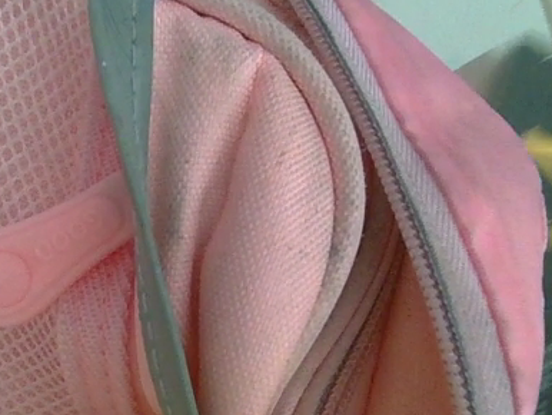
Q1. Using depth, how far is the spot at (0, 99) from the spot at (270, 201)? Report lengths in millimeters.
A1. 55 millimetres

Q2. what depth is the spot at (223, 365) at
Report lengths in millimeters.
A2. 77 millimetres

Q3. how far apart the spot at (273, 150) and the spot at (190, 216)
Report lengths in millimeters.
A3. 16 millimetres

